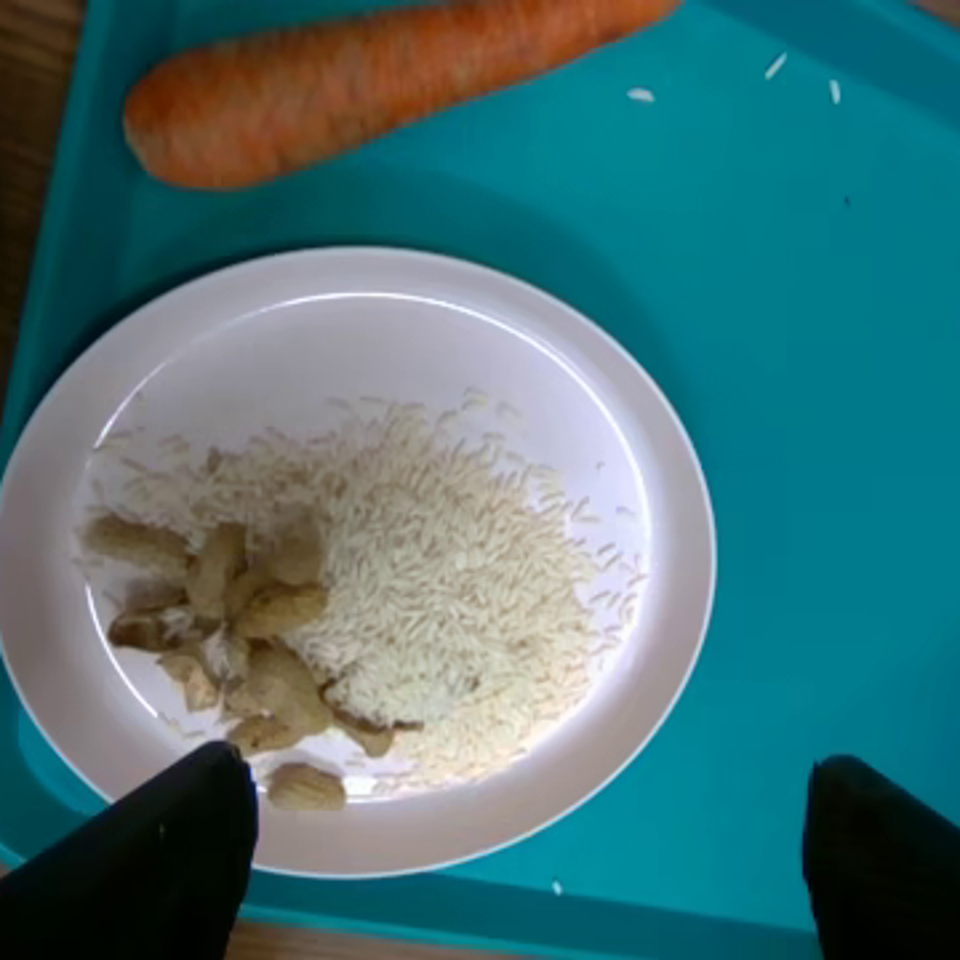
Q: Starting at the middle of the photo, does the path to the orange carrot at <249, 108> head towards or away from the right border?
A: away from
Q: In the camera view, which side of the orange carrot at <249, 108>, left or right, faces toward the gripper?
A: right
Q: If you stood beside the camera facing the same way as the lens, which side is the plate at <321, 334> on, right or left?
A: left
